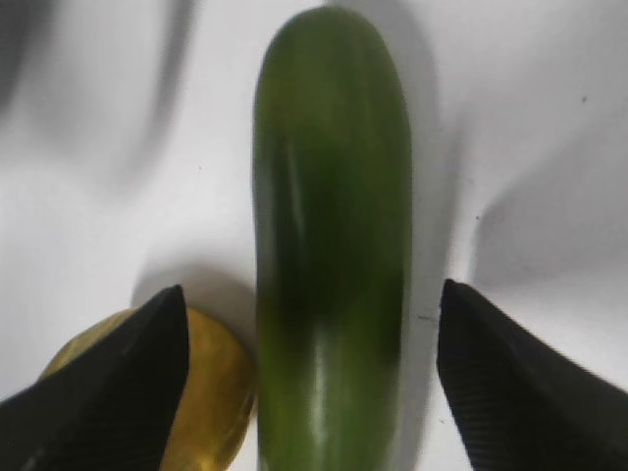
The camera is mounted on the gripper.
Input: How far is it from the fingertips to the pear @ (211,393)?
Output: 46 mm.
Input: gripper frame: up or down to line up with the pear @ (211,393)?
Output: Down.
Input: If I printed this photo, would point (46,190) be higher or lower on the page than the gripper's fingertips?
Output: Higher.
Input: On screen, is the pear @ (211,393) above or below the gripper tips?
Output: Below.
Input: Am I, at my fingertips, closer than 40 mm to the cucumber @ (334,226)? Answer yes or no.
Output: Yes.
